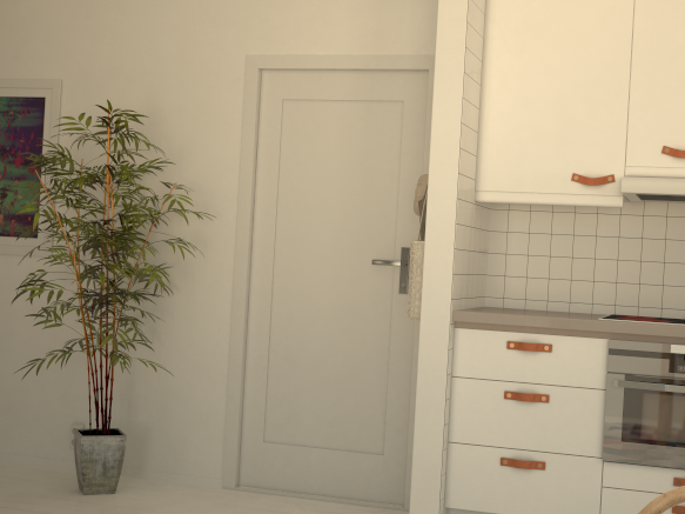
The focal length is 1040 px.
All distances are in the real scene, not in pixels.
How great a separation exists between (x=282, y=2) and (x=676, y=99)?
6.27 feet

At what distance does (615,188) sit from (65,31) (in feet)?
9.40

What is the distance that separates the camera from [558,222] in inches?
174

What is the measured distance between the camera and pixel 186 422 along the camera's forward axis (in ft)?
16.4

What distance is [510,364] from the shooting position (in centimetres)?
392

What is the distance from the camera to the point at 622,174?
401 cm

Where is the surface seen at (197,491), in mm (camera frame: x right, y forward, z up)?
(-662, 4861, -1078)

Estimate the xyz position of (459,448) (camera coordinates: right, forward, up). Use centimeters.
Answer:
(45, 398, -74)

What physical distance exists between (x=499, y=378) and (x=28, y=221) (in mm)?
2633

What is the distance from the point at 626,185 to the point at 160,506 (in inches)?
93.9

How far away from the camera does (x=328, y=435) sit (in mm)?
4801

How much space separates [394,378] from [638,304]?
114 cm

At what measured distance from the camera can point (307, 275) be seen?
15.9 feet

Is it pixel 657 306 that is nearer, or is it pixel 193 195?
pixel 657 306

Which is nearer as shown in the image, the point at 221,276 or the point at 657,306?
the point at 657,306

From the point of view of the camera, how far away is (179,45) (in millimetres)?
5065

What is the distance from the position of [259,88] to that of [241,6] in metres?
0.40

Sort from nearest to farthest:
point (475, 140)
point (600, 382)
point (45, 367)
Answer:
point (600, 382)
point (475, 140)
point (45, 367)

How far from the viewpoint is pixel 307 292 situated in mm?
4854

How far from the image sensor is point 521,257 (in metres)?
4.48

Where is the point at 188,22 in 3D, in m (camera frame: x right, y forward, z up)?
(-0.73, 5.05, 1.11)

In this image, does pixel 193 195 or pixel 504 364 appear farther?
pixel 193 195

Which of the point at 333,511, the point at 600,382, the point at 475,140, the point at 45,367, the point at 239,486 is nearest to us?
the point at 600,382
